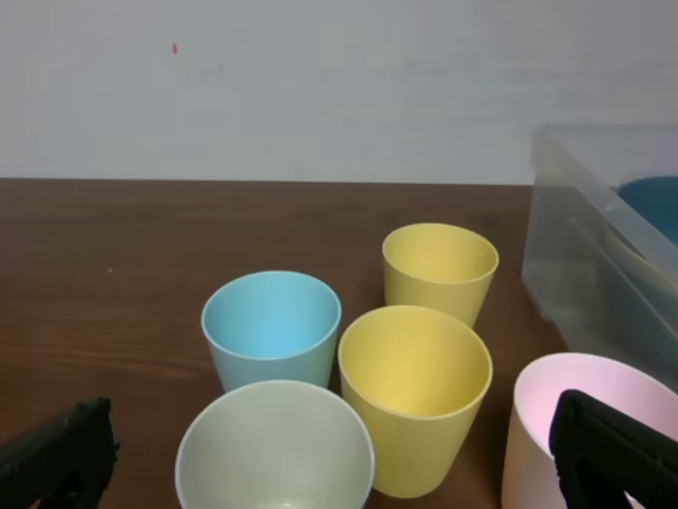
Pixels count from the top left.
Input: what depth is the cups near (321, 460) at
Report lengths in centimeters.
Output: Approx. 22.0 cm
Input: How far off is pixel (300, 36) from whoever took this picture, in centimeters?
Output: Approx. 50.5 cm
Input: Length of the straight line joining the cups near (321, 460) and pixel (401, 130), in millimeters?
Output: Approx. 432 mm
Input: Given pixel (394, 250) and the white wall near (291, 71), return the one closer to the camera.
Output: Pixel (394, 250)
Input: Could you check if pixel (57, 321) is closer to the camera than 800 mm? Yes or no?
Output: Yes
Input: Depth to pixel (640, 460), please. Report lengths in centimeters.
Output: Approx. 6.3 cm
